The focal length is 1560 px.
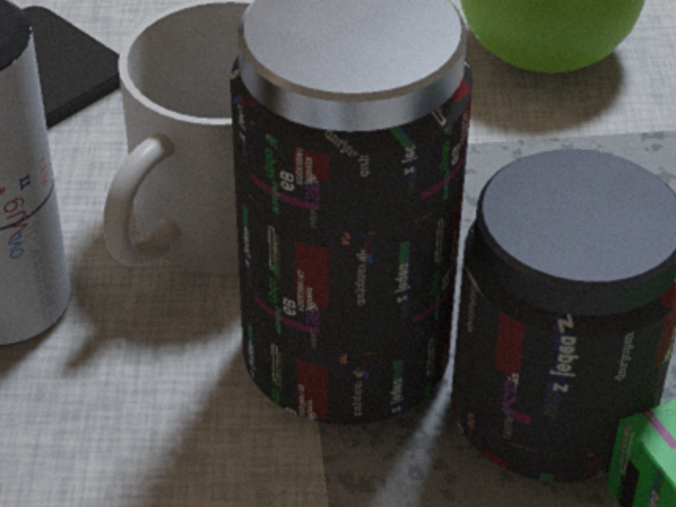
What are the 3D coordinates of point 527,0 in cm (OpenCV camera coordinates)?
(8.1, -10.8, 67.1)

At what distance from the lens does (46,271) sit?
0.577 metres

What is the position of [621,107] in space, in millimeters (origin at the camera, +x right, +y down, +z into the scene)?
(126, -65, 703)

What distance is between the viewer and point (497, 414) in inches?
20.92

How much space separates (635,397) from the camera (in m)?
0.521

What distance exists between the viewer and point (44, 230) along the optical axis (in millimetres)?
566

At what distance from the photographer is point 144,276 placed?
62.2cm

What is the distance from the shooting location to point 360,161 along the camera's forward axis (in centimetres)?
47.4

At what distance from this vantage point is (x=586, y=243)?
19.46 inches

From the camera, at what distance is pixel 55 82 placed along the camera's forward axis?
2.298 feet
